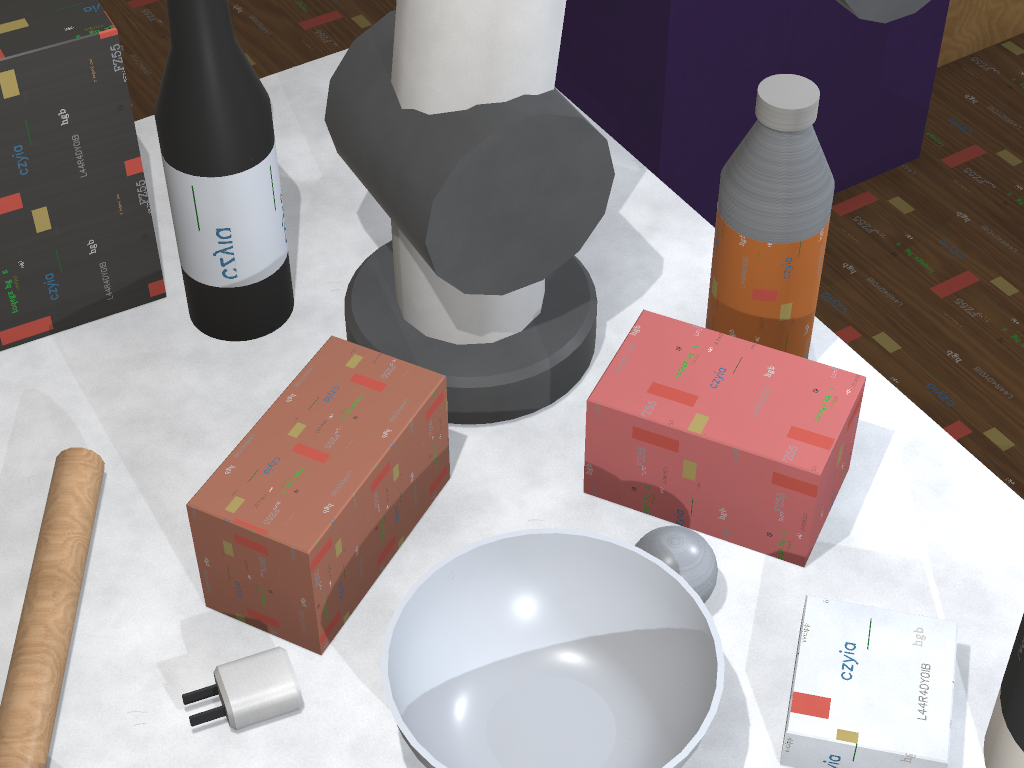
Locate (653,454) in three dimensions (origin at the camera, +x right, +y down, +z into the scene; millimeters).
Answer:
(69, 34, 862)

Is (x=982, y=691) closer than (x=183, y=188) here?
Yes

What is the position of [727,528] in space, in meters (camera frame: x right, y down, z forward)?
(0.107, 0.072, 0.873)

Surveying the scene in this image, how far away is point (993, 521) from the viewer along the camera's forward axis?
0.890m

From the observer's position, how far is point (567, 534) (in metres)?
0.809

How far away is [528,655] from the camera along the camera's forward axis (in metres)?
0.822

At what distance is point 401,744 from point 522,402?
0.698 feet

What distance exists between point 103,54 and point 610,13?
1.233 m

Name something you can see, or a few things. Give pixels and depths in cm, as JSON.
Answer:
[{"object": "bottle", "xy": [772, 223], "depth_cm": 87.4}, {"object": "box", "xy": [870, 689], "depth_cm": 78.4}]

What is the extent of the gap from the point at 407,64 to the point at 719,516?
26.7 cm

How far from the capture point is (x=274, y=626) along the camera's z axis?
2.731 ft

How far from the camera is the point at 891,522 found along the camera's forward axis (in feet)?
2.918

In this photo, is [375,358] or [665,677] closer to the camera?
[665,677]

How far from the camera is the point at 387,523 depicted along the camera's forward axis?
85.2 centimetres

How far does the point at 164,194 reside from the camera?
108.4 centimetres

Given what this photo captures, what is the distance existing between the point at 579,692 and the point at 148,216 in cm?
36.7

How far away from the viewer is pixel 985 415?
202.7cm
